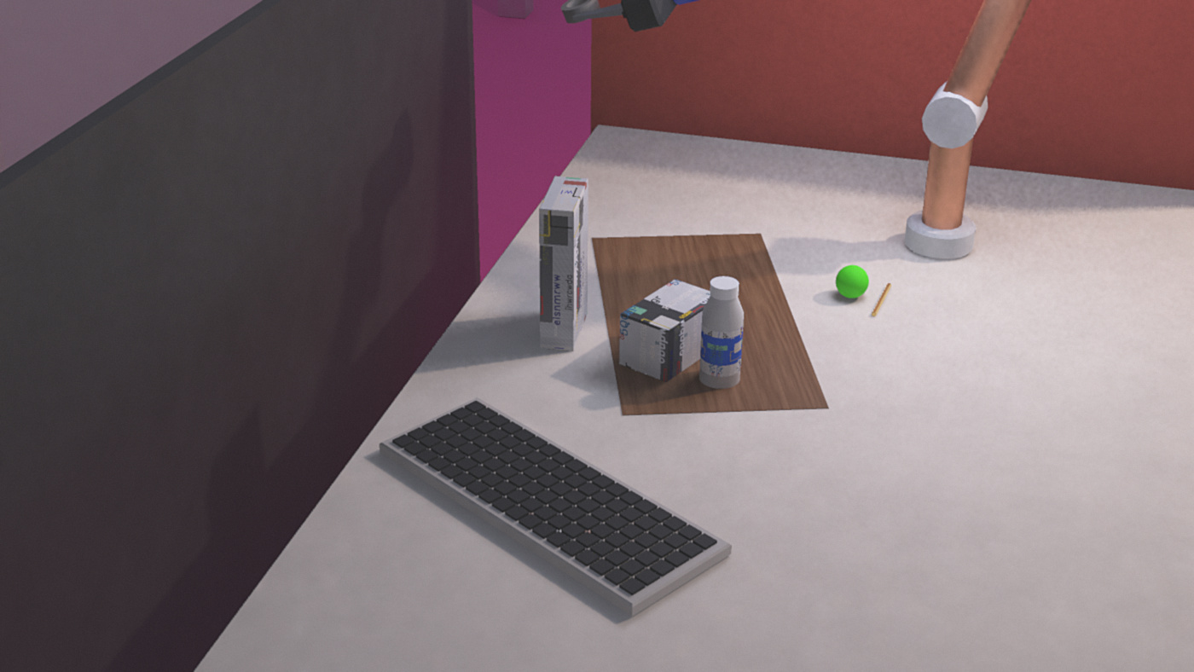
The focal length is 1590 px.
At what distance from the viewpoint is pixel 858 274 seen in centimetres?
189.0

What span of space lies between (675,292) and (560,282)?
0.130 meters

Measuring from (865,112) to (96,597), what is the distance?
4.168 feet

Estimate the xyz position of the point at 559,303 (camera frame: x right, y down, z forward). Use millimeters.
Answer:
(-42, -36, 1767)

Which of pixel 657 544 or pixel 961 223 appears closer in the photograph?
pixel 657 544

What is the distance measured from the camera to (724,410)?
1685mm

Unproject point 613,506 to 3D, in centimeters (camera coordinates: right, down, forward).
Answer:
(1.6, 16.1, 150.4)

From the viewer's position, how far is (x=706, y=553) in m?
1.445

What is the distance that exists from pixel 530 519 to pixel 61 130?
299.8 cm

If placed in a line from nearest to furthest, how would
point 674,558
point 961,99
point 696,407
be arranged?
point 674,558 < point 696,407 < point 961,99

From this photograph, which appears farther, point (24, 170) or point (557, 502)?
point (557, 502)

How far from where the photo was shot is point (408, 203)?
223.5 centimetres

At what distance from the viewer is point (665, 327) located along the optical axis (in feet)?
5.608

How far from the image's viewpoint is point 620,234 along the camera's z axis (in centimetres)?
206.4

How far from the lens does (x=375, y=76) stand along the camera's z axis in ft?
6.739

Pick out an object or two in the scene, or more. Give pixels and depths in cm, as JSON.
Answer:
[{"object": "keyboard", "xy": [557, 504], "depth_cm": 150.5}, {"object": "box", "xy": [663, 331], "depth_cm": 170.7}]

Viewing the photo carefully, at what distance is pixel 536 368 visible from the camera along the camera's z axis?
1.760 metres

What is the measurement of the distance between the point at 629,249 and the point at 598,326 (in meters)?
0.205
